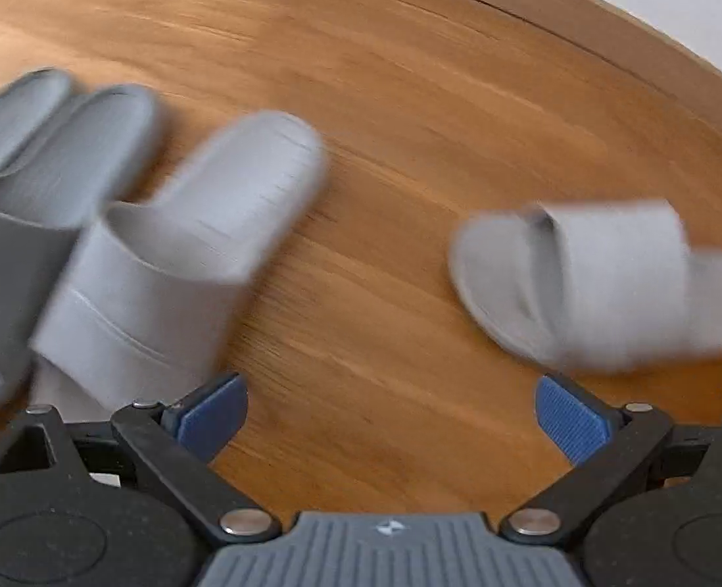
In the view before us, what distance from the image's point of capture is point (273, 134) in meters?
0.29

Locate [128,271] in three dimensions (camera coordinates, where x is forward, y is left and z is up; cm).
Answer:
(20.7, 10.7, 0.9)

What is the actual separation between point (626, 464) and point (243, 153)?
0.27m

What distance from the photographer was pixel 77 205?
0.26 meters

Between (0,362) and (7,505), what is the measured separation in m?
0.22

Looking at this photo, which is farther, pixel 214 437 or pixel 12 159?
pixel 12 159

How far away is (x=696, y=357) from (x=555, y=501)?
0.970 feet

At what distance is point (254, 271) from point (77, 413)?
0.416 ft

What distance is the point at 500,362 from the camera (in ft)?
0.85

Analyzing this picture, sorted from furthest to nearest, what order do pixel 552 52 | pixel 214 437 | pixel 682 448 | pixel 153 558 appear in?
pixel 552 52
pixel 214 437
pixel 682 448
pixel 153 558

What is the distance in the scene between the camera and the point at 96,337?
0.21 meters

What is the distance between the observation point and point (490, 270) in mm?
274

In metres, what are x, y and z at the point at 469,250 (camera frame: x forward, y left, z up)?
(0.280, -0.063, 0.025)

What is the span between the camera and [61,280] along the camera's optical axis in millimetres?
237

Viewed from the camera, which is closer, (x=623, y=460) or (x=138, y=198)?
(x=623, y=460)

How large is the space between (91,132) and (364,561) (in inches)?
12.52

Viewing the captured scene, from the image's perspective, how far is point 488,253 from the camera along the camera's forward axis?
10.95 inches

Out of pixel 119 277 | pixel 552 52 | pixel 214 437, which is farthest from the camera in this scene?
pixel 552 52

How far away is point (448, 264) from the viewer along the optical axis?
0.28 metres

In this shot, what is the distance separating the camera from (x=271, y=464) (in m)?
0.23

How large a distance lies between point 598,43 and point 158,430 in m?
0.46

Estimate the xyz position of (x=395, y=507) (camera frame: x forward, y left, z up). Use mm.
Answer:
(225, -16, -106)

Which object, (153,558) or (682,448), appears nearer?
(153,558)
